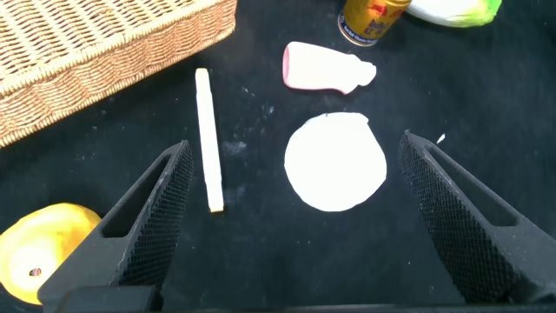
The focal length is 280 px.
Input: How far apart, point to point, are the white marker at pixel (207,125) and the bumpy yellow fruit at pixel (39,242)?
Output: 16.2 cm
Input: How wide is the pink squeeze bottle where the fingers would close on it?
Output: 4.9 cm
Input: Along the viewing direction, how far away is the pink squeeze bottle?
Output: 32.3 cm
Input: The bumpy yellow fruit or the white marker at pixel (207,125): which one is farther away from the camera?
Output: The white marker
